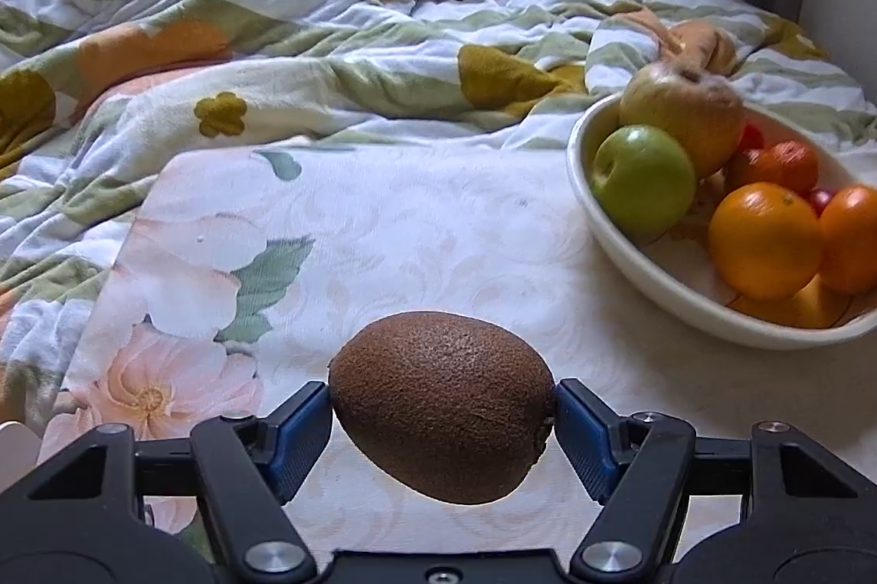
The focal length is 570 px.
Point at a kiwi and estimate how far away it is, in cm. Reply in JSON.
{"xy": [441, 406], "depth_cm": 12.3}
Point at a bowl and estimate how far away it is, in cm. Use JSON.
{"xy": [635, 257], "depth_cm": 22.7}
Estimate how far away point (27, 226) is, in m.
0.535
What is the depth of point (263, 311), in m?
0.244
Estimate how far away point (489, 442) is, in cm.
12.2
